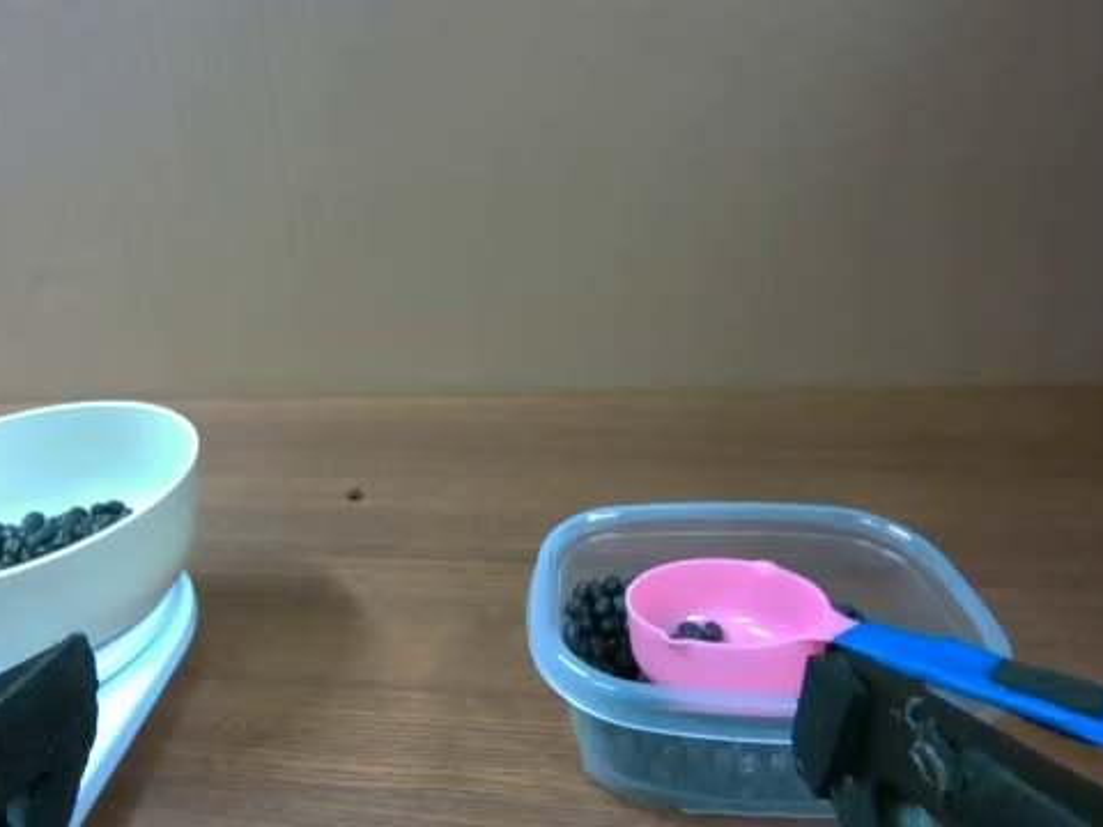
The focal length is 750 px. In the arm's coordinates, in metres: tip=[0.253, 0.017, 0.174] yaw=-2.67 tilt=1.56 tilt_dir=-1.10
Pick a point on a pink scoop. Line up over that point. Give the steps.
Pink scoop: at (731, 621)
Going straight down, the gripper lands: below the picture
Offset right in the picture ≈ 0.102 m
Offset up in the picture ≈ 0.171 m
Picture right, in the arm's axes = (cos(yaw), sin(yaw)) = (cos(-2.67), sin(-2.67)) = (-0.891, -0.454)
Picture up, in the arm's axes = (-sin(yaw), cos(yaw)) = (0.454, -0.891)
Move = offset right × picture right + offset up × picture up = 0.102 × (-0.891, -0.454) + 0.171 × (0.454, -0.891) = (-0.013, -0.199) m
Goal = tip + move = (0.253, 0.017) + (-0.013, -0.199) = (0.240, -0.182) m
Distance to move = √((-0.013)² + (-0.199)²) = 0.199 m
Already lined up (within 0.02 m)? 0.199 ≥ 0.02, so no
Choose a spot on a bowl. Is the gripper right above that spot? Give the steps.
Bowl: at (10, 518)
Going straight down, the gripper lands: below the picture
Offset right in the picture ≈ -0.256 m
Offset up in the picture ≈ 0.266 m
Picture right, in the arm's axes = (cos(yaw), sin(yaw)) = (cos(-2.67), sin(-2.67)) = (-0.891, -0.454)
Picture up, in the arm's axes = (-sin(yaw), cos(yaw)) = (0.454, -0.891)
Move = offset right × picture right + offset up × picture up = -0.256 × (-0.891, -0.454) + 0.266 × (0.454, -0.891) = (0.349, -0.121) m
Goal = tip + move = (0.253, 0.017) + (0.349, -0.121) = (0.602, -0.104) m
Distance to move = √(0.349² + (-0.121)²) = 0.369 m
Lined up (within 0.02 m)? 0.369 ≥ 0.02, so no
